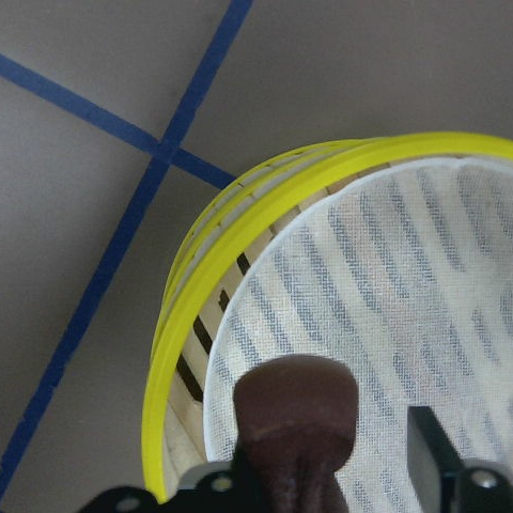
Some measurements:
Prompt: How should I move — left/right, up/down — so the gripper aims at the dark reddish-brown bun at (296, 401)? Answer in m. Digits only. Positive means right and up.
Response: -0.013, +0.027

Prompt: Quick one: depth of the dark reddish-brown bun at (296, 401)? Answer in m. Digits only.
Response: 0.120

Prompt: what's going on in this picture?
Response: a dark reddish-brown object is near the gripper, above a round yellow-rimmed basket with a white patterned cloth inside, on a grey surface with crossing blue lines.

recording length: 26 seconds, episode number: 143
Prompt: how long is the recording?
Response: 26 seconds

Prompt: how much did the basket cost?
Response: can't tell from the photo

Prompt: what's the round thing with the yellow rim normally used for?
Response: it's normally used for holding or carrying things.

